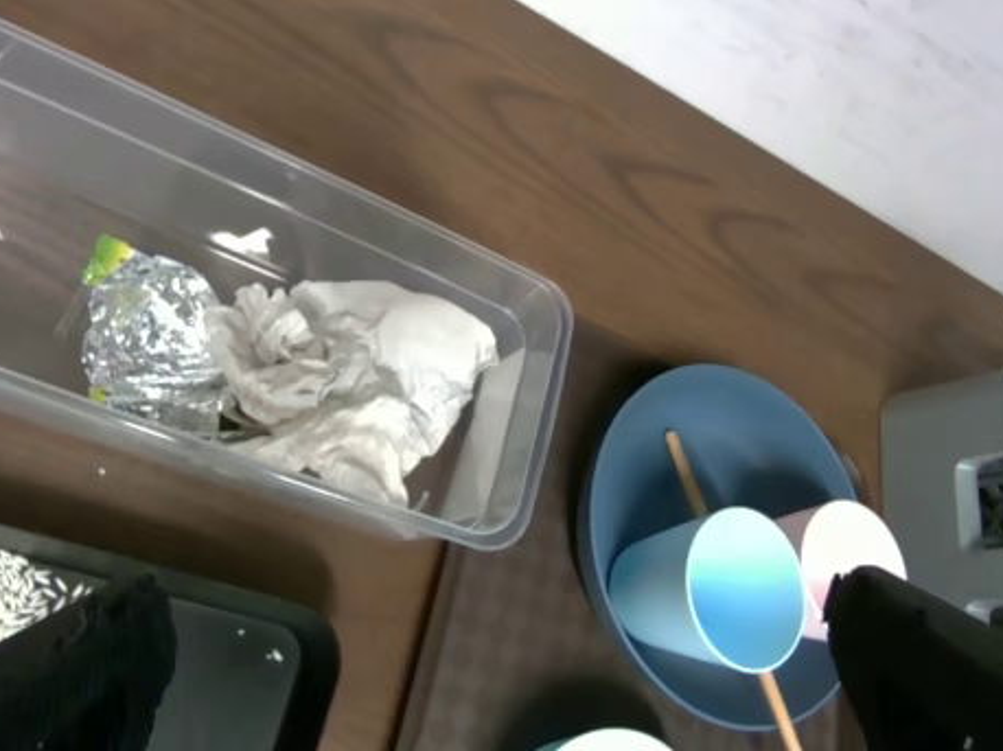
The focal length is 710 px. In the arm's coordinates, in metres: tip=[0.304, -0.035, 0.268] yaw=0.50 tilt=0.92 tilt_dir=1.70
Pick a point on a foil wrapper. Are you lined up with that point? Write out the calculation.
Foil wrapper: pixel (152, 336)
Going straight down, the gripper lands at: (233, 625)
Gap right in the image ≈ -0.056 m
Gap up in the image ≈ 0.122 m
Image right, in the arm's axes = (cos(yaw), sin(yaw)) = (cos(0.50), sin(0.50)) = (0.878, 0.479)
Image up, in the arm's axes = (-sin(yaw), cos(yaw)) = (-0.479, 0.878)
Move = gap right × image right + gap up × image up = -0.056 × (0.878, 0.479) + 0.122 × (-0.479, 0.878) = (-0.108, 0.080) m
New position = tip + move = (0.304, -0.035) + (-0.108, 0.080) = (0.196, 0.045) m
Distance to move = √((-0.108)² + 0.080²) = 0.134 m
Lined up (within 0.02 m)? 0.134 ≥ 0.02, so no
